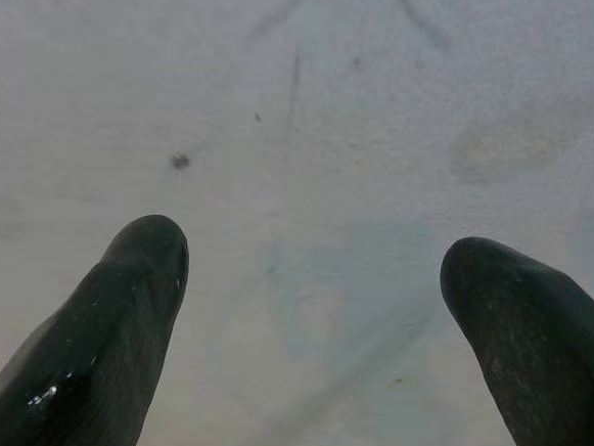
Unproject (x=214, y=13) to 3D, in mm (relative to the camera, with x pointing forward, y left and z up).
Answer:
(175, 35, 89)

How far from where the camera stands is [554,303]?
2.73 inches

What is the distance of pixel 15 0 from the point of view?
0.164m

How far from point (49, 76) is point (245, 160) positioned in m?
0.094

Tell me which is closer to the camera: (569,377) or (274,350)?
(569,377)

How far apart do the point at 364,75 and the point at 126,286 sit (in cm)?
16.2

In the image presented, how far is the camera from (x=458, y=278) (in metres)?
0.097

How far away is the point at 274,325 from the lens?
27.1 cm

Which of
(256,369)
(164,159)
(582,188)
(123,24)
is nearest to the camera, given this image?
(123,24)

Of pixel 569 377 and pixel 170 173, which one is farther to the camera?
pixel 170 173

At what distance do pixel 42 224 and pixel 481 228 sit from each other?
0.247 metres

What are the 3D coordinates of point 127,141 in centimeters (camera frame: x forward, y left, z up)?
(19.8, 8.1, 3.9)

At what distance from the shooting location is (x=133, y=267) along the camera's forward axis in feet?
0.243

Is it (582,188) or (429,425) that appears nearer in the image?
(582,188)

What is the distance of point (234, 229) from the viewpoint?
0.231 m

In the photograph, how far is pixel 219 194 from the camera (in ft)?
0.716

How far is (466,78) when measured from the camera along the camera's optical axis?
20.3 cm

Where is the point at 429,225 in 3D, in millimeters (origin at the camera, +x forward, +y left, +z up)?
(245, -78, -2)

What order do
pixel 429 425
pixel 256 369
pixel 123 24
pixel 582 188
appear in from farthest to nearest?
pixel 429 425, pixel 256 369, pixel 582 188, pixel 123 24

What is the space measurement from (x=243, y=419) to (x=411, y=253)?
0.602 ft

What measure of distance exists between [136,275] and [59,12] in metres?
0.152

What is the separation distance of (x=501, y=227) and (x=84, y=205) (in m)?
0.237

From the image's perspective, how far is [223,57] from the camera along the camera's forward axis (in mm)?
185
